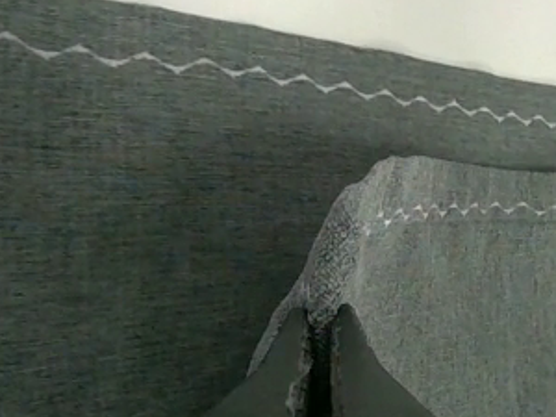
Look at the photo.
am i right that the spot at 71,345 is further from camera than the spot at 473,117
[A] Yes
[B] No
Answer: [B] No
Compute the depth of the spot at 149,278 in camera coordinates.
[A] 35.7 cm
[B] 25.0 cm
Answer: [B] 25.0 cm
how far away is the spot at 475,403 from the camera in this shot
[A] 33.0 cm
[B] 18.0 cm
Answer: [A] 33.0 cm
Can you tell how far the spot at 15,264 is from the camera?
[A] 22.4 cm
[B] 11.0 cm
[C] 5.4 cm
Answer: [A] 22.4 cm
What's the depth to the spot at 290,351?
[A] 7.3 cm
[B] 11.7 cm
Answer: [B] 11.7 cm
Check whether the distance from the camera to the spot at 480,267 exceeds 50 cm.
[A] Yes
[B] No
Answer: [B] No
